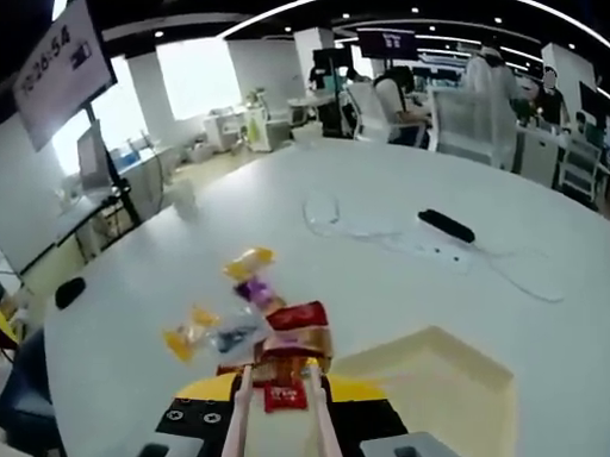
Need depth of the spot at (327, 105) from the camera. Answer: ~3.79 meters
Does the spot at (254, 212) sit beyond the 0.8 meters mark from the camera? Return a boolean. Answer: False
Between the spot at (331, 340) and the spot at (474, 180), which is at greater depth? Answer: The spot at (474, 180)
Of the spot at (269, 72) and the spot at (464, 151), is the latter farther from the camera? Return a boolean. Answer: False
